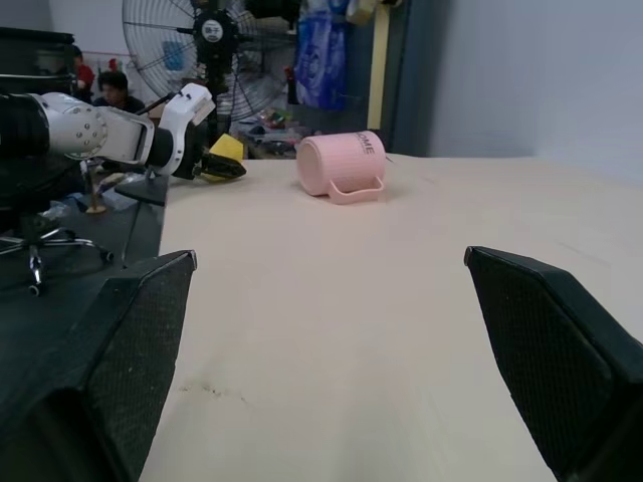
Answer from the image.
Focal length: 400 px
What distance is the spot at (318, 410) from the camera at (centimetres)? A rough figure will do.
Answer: 19
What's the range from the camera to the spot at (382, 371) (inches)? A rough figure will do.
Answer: 9
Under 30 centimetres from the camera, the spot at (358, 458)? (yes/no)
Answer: yes
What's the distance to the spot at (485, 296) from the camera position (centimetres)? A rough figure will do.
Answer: 9
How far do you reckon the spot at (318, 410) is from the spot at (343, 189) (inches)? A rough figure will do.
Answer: 13
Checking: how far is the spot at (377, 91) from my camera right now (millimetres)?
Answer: 930
